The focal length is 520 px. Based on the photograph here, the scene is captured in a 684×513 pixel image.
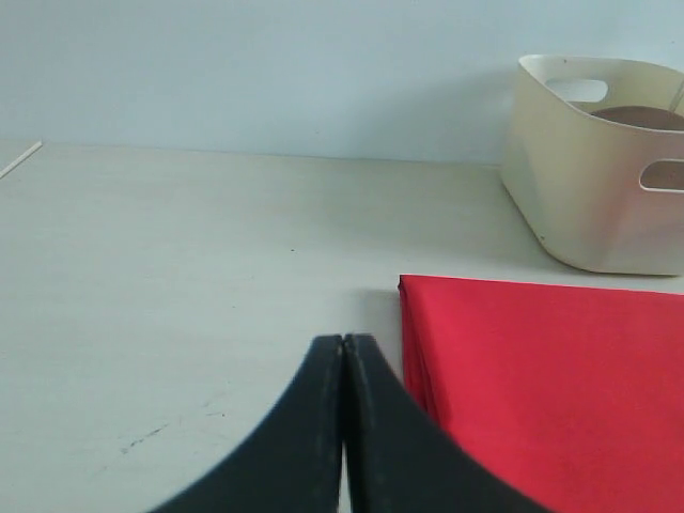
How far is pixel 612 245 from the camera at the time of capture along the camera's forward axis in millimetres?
462

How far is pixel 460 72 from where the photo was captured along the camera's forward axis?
24.70 inches

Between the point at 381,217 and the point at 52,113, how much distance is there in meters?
0.43

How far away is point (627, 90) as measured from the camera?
617 mm

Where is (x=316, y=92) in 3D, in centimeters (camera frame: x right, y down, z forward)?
(-2.8, -17.0, 63.9)

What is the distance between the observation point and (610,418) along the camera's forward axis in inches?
12.47

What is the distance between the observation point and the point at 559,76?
2.033 ft

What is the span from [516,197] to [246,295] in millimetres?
321

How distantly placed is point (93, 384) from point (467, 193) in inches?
16.95

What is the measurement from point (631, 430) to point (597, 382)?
36 millimetres

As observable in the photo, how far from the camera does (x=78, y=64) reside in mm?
619

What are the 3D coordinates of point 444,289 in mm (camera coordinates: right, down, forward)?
(82, 45, 416)

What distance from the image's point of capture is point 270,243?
19.68 inches

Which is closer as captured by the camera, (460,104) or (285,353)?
(285,353)

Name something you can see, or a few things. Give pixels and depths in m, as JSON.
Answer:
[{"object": "bin", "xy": [588, 192], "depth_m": 0.449}]

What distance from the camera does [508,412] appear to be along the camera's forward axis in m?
0.31

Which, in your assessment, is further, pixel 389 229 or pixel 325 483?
pixel 389 229

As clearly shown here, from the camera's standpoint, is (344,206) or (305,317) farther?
(344,206)
